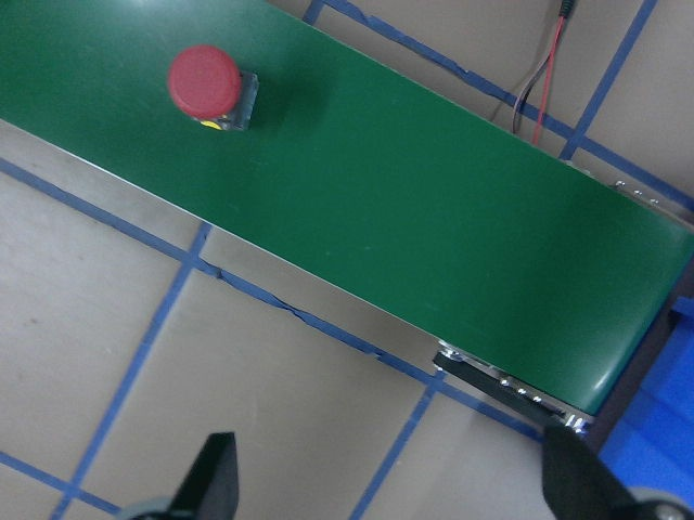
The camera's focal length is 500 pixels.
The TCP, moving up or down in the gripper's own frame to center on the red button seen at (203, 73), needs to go 14.9 cm up.
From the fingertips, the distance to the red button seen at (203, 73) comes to 22.6 cm.
